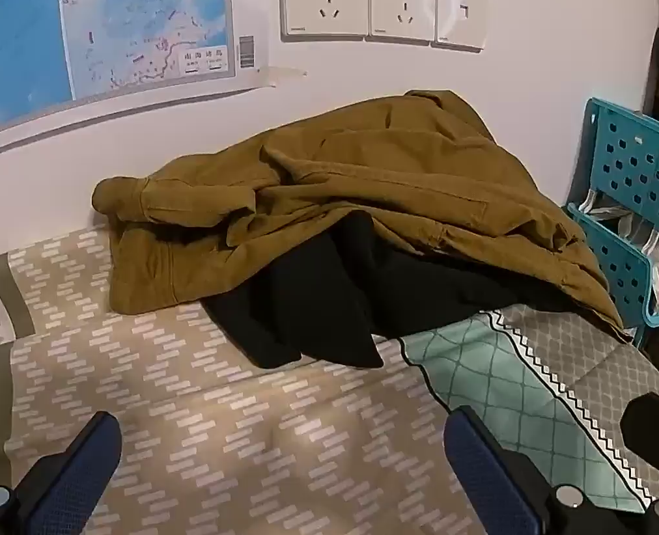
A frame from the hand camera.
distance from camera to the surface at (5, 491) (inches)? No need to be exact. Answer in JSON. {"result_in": 2}
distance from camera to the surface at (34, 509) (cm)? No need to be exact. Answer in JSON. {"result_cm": 5}
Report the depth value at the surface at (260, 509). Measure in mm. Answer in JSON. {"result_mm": 160}
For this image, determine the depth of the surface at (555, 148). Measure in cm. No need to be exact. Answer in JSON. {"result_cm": 62}
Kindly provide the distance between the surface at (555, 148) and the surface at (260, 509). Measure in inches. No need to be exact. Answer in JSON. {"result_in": 28}
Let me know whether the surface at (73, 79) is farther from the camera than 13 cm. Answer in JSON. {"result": true}
